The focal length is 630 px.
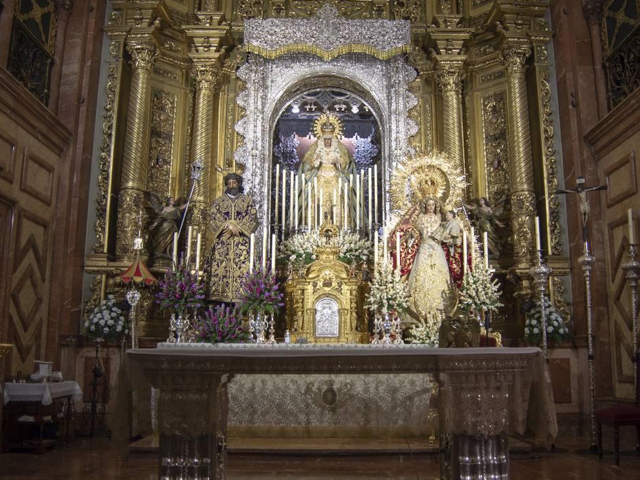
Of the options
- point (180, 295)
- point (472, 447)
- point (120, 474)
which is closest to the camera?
point (472, 447)

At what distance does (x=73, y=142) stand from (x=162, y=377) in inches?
232

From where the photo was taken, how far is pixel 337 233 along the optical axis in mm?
8835

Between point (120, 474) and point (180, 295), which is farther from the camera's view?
point (180, 295)

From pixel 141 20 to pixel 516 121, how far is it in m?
5.91

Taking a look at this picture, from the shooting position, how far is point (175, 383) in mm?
4010

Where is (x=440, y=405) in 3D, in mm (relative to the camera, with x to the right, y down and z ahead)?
(880, 1206, 4547)

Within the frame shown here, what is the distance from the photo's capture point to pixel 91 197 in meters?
9.05

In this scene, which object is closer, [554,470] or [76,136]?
[554,470]

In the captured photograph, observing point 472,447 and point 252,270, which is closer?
point 472,447

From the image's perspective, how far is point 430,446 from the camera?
6.18 meters

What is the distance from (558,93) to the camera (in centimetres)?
934

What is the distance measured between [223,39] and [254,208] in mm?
3165

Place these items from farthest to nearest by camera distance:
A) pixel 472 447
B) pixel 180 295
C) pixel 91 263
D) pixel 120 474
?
1. pixel 91 263
2. pixel 180 295
3. pixel 120 474
4. pixel 472 447

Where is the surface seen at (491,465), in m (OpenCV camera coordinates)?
(1.09, 1.43, 3.95)

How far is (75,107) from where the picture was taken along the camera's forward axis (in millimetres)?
8904

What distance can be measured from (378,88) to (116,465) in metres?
7.14

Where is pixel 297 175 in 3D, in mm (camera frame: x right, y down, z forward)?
(-351, -1030, 9956)

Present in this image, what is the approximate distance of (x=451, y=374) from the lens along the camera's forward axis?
4.03 m

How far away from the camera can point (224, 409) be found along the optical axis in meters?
4.52

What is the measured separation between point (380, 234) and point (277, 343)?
96.9 inches

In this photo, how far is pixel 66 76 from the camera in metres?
8.95

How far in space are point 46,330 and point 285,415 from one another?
362 centimetres
